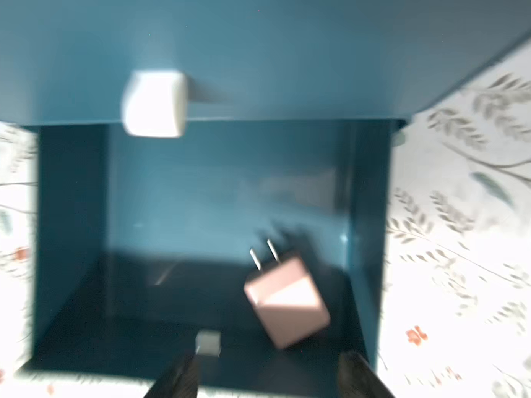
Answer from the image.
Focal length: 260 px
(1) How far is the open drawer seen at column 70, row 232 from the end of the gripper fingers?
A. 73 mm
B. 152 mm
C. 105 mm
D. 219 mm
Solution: B
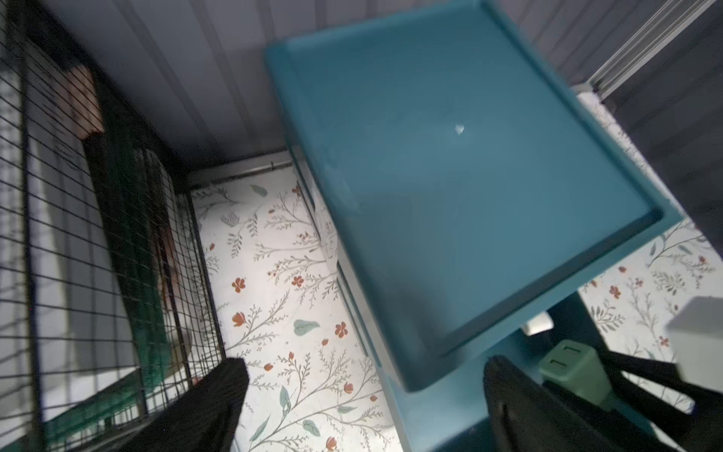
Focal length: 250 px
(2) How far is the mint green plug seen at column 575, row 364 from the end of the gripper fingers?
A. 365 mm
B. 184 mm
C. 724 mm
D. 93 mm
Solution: B
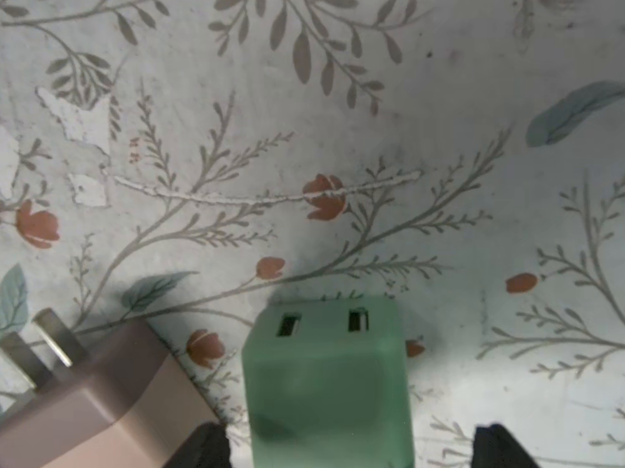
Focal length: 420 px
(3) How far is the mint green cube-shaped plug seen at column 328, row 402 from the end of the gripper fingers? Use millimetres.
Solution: 12 mm
